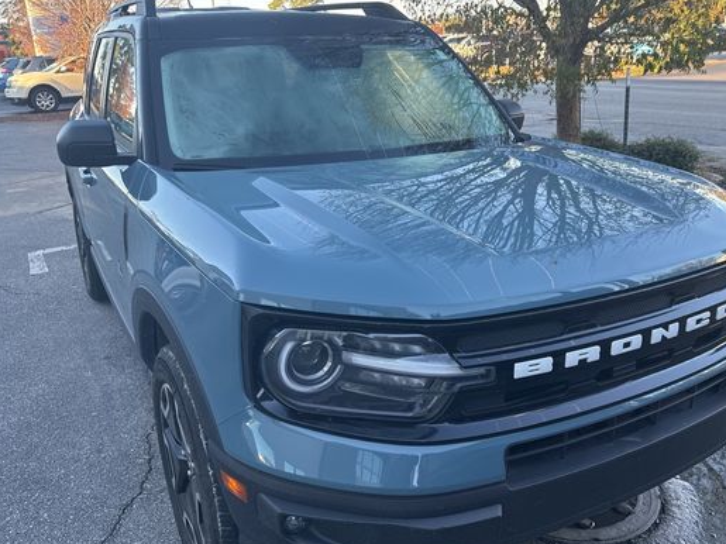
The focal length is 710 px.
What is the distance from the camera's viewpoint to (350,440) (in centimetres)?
176

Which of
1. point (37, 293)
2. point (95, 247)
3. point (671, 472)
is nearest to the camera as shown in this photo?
point (671, 472)

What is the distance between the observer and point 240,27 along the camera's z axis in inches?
129

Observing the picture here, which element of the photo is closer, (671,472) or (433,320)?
(433,320)

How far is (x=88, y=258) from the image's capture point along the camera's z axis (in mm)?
5235

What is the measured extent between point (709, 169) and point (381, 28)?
21.0 ft

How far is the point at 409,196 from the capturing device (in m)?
2.35

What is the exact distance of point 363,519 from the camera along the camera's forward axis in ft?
5.68

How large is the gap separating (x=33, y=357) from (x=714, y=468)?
391 centimetres

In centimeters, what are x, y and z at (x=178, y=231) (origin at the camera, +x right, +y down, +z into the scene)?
(-61, -13, 236)

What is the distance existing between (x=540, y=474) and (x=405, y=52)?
242cm

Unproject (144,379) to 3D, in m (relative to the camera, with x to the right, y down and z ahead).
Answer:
(-1.26, 0.62, 4.10)

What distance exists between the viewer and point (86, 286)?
5588 mm

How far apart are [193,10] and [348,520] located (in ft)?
9.25

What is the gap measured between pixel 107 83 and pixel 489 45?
444cm

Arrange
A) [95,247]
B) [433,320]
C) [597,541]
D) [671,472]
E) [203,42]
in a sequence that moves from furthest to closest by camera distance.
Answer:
1. [95,247]
2. [203,42]
3. [597,541]
4. [671,472]
5. [433,320]

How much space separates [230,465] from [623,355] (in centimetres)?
112

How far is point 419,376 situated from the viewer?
177 cm

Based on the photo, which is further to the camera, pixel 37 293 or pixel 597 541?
pixel 37 293

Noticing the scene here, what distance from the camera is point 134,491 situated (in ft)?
10.1

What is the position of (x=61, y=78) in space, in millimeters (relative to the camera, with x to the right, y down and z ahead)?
(-9772, -6274, 23420)

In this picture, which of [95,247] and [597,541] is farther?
[95,247]

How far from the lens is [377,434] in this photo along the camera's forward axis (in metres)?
1.77
